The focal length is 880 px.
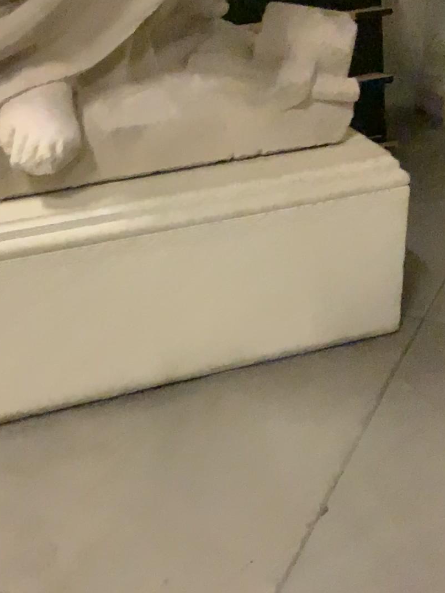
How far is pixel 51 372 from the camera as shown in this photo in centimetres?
207

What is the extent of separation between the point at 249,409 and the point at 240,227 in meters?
0.43

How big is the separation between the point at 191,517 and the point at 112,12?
1.06 metres

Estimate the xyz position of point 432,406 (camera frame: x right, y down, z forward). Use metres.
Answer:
(0.49, 0.25, 2.08)

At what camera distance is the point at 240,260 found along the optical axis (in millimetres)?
2108

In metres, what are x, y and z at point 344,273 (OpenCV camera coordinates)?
(0.31, -0.06, 2.22)

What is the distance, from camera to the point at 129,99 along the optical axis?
6.58 feet

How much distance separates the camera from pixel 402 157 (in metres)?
3.53

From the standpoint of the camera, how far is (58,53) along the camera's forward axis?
6.05 feet

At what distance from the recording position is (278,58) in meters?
2.10

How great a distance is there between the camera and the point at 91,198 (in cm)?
197

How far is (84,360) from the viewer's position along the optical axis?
2.08 m

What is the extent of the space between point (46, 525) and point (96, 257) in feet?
1.93

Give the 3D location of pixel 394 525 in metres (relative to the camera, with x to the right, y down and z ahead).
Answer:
(0.34, 0.45, 1.75)

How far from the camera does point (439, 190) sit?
320cm
